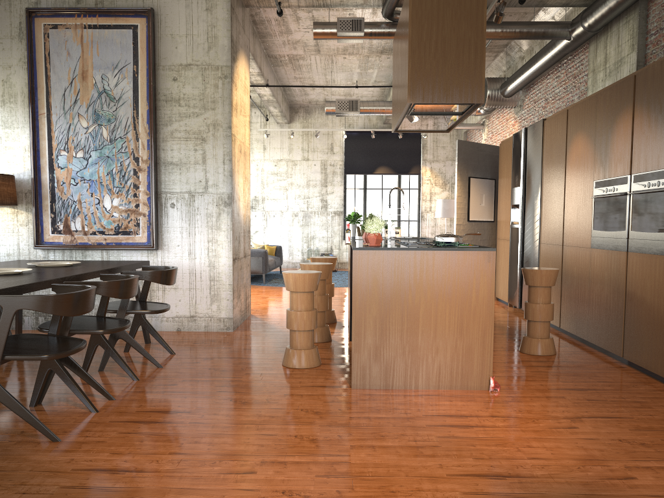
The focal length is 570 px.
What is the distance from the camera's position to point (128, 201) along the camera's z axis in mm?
7598

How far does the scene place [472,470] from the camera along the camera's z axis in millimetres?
3429

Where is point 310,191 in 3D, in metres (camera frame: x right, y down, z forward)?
(-0.71, -2.47, 18.70)

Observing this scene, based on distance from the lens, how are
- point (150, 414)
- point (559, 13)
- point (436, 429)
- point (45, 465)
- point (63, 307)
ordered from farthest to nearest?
point (559, 13), point (150, 414), point (436, 429), point (63, 307), point (45, 465)

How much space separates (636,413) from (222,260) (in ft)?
16.9

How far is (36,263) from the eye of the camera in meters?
6.21

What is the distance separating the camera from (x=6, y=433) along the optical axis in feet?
13.1

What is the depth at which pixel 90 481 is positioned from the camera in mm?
3253

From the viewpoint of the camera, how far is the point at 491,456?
3629 millimetres

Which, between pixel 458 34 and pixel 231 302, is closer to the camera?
pixel 458 34

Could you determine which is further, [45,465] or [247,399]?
[247,399]

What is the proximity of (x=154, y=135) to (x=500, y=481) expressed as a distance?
608 centimetres

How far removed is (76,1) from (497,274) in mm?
8202

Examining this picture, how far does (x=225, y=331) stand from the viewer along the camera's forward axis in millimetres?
7766

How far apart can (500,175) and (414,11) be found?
6.40 m

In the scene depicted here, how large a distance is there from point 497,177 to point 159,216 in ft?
24.4

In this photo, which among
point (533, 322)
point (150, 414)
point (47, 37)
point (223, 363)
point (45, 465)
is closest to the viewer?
point (45, 465)

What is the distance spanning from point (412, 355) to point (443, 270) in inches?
31.3

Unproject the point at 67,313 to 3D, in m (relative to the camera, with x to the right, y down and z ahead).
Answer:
(-1.78, 0.31, 3.87)

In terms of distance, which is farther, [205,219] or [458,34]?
[205,219]

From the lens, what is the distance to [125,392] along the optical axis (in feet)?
16.3

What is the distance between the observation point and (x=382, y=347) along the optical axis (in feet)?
16.7

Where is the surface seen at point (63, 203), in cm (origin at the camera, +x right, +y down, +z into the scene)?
(-355, -84, 761)
